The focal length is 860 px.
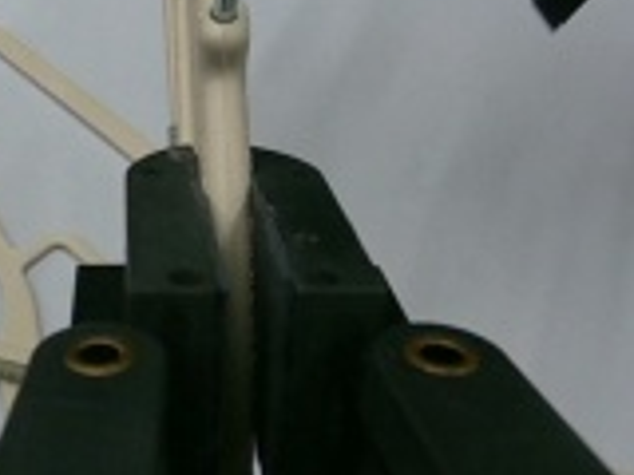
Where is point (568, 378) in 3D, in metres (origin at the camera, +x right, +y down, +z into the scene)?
(0.084, 0.047, 0.325)

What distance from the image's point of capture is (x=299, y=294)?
0.08 metres

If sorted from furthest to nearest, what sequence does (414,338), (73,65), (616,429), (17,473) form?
(73,65) → (616,429) → (414,338) → (17,473)

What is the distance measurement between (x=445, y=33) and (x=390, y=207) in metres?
0.12

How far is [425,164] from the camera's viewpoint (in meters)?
0.38

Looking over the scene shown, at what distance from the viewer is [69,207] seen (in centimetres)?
34.6

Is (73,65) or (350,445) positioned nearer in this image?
(350,445)

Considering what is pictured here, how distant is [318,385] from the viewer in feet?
0.27

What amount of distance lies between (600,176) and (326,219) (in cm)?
31.9

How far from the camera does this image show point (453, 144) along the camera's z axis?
15.41 inches

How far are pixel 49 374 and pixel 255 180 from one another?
0.04 m

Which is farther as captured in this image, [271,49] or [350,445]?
[271,49]

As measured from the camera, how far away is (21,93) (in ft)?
1.26

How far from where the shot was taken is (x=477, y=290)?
34.4 cm

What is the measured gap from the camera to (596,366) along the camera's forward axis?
329 mm

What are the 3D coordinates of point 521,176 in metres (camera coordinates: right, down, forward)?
(0.083, -0.027, 0.384)

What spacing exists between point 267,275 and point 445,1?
39.4 centimetres

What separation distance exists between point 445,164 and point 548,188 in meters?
0.04

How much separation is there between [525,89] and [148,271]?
1.194 feet

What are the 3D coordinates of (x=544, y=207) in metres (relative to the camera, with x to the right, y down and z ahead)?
(0.090, -0.013, 0.374)

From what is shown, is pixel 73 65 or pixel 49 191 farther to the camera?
pixel 73 65

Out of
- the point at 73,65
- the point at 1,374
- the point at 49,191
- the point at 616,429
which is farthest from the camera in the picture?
the point at 73,65

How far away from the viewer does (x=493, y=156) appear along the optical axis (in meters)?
0.39
